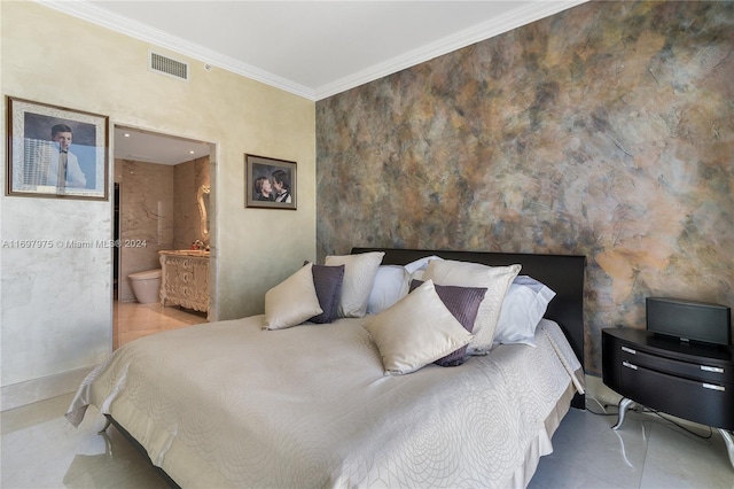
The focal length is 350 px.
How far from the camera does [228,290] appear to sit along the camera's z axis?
150 inches

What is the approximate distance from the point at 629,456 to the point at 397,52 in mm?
3728

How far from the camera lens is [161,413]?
159cm

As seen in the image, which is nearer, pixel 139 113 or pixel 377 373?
pixel 377 373

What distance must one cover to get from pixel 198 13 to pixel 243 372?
9.70 feet

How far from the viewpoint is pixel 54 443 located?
2.13 m

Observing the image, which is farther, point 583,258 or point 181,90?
point 181,90

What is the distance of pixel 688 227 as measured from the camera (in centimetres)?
228

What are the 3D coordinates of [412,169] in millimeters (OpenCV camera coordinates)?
(475, -787, 3660)

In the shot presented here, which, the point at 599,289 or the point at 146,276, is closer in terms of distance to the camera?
the point at 599,289

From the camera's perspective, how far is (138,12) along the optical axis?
9.51ft

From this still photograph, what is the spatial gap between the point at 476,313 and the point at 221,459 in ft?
4.53

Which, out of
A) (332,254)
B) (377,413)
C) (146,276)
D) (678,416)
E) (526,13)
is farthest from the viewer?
(146,276)

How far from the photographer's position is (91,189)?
9.55 feet

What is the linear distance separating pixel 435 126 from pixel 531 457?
283 centimetres

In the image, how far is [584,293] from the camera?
8.71ft

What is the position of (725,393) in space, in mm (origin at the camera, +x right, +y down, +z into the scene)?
(1872, 776, 1824)

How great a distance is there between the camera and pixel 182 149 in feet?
19.1

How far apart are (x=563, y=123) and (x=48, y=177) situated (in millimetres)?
4031

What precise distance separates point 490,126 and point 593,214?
3.70 feet

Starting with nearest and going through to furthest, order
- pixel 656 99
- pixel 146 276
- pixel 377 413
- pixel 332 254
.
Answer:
pixel 377 413 < pixel 656 99 < pixel 332 254 < pixel 146 276

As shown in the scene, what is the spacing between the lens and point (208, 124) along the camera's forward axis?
11.8ft

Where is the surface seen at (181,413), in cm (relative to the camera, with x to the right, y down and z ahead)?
(-80, 73, 150)
